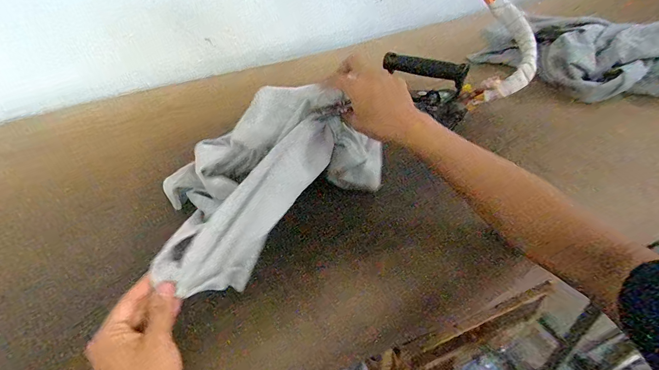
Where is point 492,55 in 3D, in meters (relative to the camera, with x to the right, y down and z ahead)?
(0.379, -0.301, 0.812)

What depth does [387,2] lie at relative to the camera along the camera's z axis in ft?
2.81

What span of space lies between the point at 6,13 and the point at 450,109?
3.745 feet

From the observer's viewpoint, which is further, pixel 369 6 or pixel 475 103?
pixel 369 6

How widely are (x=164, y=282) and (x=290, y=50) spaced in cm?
86.6

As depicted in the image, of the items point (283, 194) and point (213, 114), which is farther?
point (213, 114)

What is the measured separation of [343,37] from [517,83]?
57.0 centimetres

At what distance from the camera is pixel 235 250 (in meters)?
0.40

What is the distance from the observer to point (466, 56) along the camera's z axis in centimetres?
88.3

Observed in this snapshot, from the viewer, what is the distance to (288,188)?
431 mm

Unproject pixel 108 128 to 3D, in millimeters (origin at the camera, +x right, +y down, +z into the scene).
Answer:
(-599, -154, 923)

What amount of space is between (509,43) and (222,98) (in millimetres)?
729

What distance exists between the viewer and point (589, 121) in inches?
22.35

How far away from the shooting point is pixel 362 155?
52.1cm

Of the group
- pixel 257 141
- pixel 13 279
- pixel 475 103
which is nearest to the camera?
pixel 257 141

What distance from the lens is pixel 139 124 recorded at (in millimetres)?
945

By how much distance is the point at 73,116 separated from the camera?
2.967 feet

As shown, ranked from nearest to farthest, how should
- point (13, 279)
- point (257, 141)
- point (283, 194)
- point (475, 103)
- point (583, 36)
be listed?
point (283, 194)
point (257, 141)
point (475, 103)
point (583, 36)
point (13, 279)

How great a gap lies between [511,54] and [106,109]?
1015 millimetres

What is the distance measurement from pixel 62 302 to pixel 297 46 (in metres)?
0.94

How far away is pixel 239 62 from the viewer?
1.07 m

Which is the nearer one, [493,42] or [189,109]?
[493,42]

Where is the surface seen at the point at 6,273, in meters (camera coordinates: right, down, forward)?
(-0.768, 0.209, 0.808)
